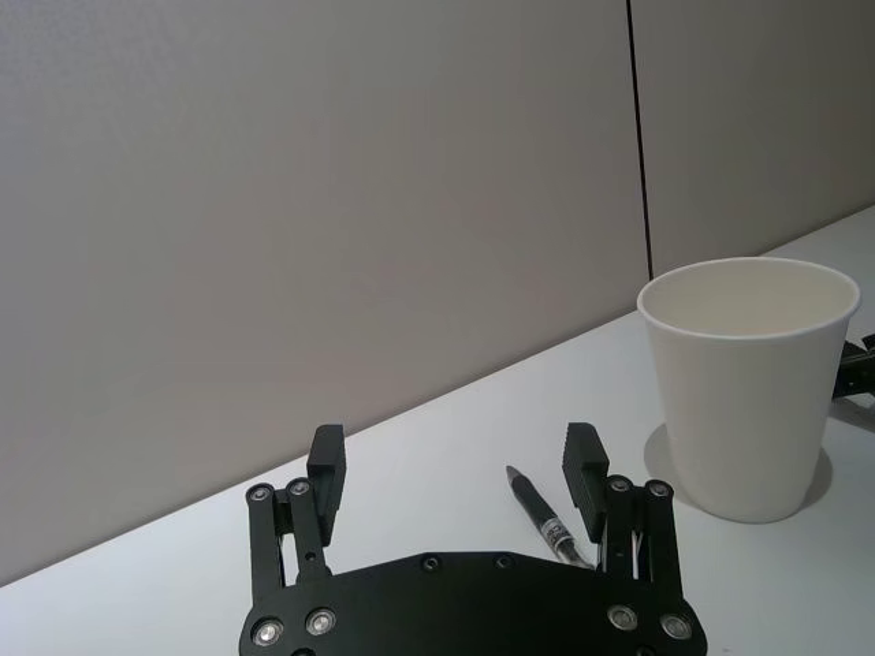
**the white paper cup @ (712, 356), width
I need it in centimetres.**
Approx. 7.6 centimetres.

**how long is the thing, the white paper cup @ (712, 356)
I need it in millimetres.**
Approx. 125 millimetres.

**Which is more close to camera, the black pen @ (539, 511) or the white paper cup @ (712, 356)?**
The white paper cup.

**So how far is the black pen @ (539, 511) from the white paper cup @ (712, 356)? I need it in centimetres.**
Approx. 12.6 centimetres.

